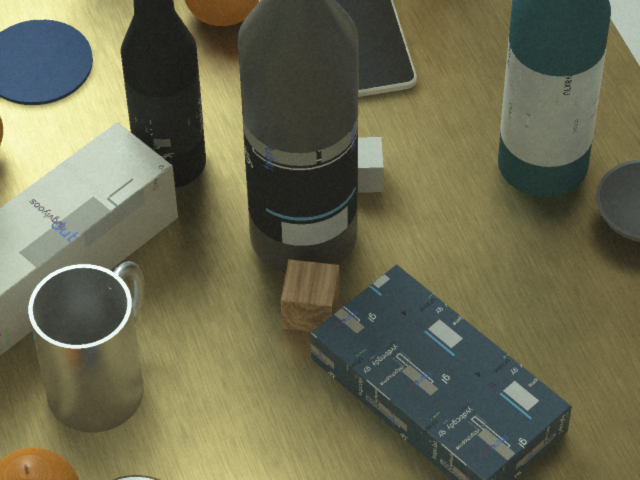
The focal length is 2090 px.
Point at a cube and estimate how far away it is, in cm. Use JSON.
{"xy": [309, 294], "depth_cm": 161.9}
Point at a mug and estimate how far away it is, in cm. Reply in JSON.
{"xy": [97, 369], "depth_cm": 152.7}
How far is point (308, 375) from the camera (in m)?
1.622
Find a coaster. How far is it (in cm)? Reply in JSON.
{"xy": [42, 61], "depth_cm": 181.6}
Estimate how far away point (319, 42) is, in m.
1.485
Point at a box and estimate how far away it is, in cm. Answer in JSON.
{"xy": [439, 381], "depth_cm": 157.3}
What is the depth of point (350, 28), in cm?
151.1
